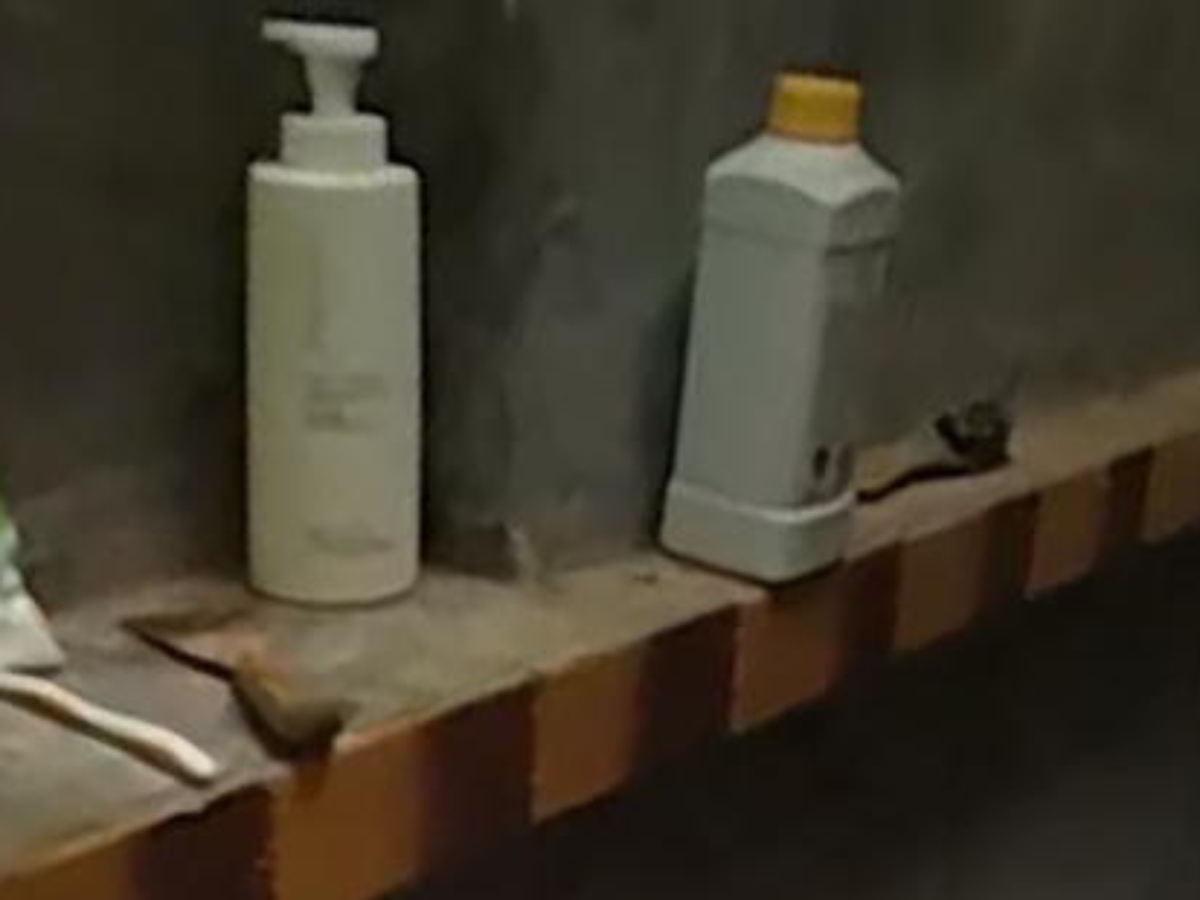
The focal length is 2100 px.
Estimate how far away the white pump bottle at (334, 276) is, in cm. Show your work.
Edge pixels: (334, 22), (334, 607)
Physical size ≈ 27.3 cm
Size in pixels = 607 − 22 = 585 px
Depth = focal length × physical size / size in pixels = 2100 × 27.3 / 585 = 98.0 cm
